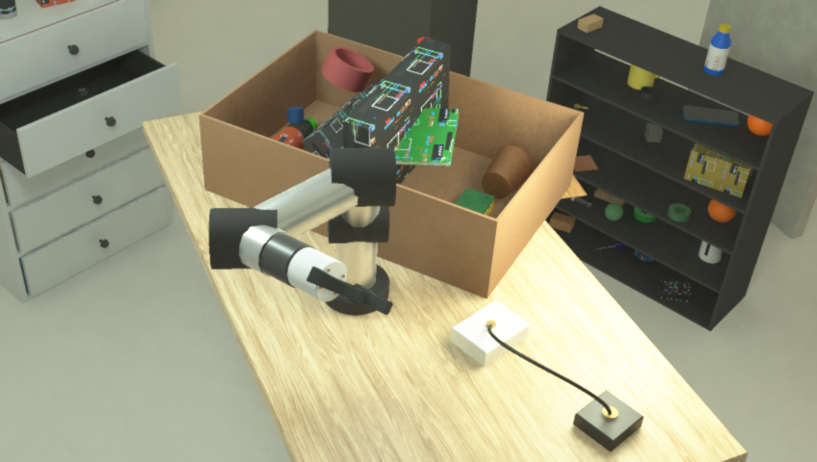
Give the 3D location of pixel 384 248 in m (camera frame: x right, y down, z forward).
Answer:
(-0.042, 0.032, 1.880)

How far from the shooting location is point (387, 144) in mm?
1884

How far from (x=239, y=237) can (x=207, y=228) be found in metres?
0.473

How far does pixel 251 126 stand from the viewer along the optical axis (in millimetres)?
2099

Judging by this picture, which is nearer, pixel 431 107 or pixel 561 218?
pixel 431 107

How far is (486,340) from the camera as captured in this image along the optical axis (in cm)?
169.9

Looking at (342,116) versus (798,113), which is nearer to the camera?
(342,116)

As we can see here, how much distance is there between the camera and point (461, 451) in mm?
1556

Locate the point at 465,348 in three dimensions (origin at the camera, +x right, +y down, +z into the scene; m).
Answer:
(0.093, 0.192, 1.712)

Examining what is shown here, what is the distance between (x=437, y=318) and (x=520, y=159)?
1.366 ft

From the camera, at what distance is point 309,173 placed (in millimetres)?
1869

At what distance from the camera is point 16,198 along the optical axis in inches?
113.71

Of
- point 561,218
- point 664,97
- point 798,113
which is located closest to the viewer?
point 798,113

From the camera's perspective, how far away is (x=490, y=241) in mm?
1750

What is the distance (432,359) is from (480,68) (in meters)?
2.795

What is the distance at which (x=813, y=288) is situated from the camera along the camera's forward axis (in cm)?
335.1

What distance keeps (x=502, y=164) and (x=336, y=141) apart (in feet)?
1.050
